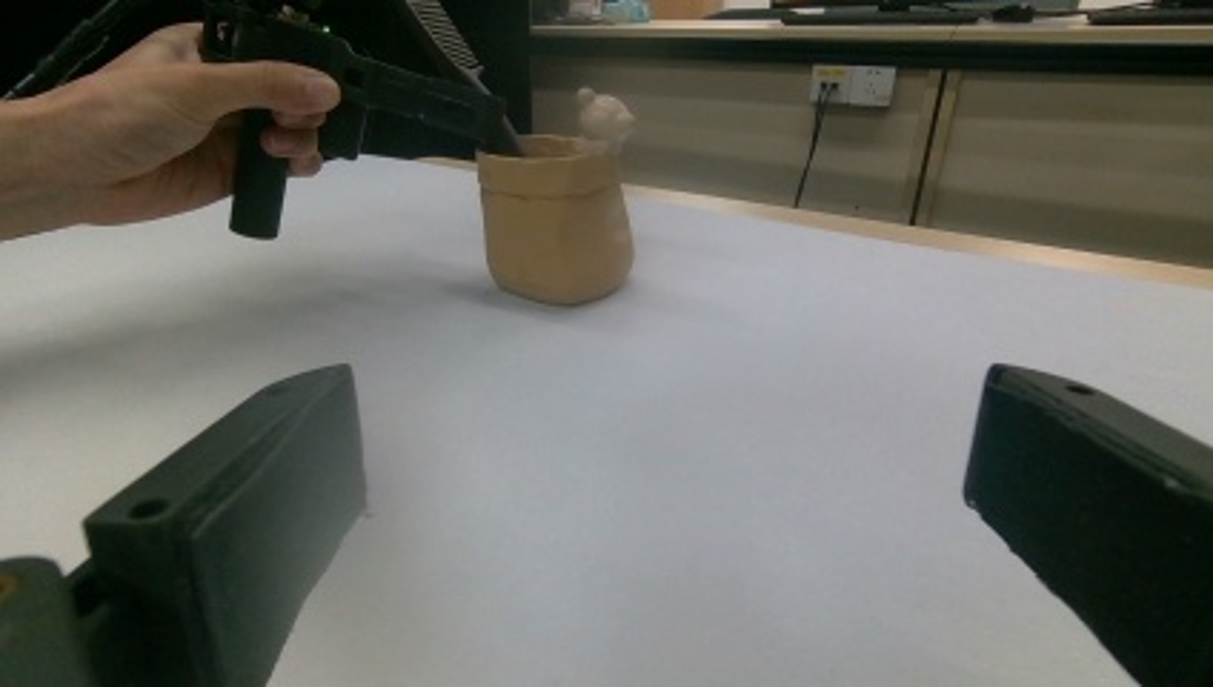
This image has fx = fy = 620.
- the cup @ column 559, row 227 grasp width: 3 in
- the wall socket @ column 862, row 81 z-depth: 51 in
